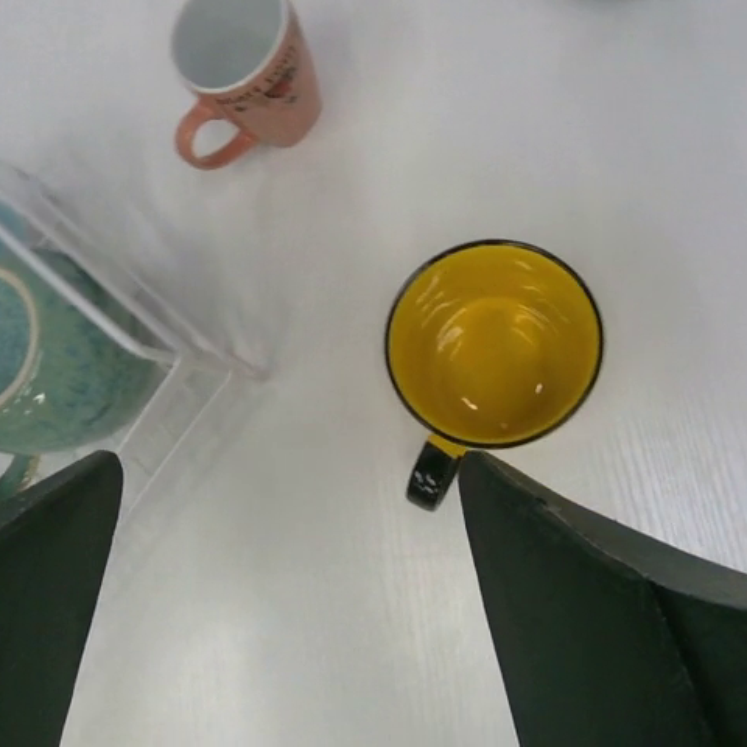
What is the remaining forward travel for the fingers to reach the teal-green cup at (25, 377), in centimetres? A rough figure will do. Leave out the unit.
Answer: 10
Work out how far the gripper fingertips are from the yellow mug. (in centimetres) A rough figure will do. Leave out the unit.
Answer: 21
What's the sideways correction so the jaws line up with the teal-green cup at (25, 377), in centimetres? A rough figure will do. Leave out the unit. Use signs: + is right.
Answer: -12
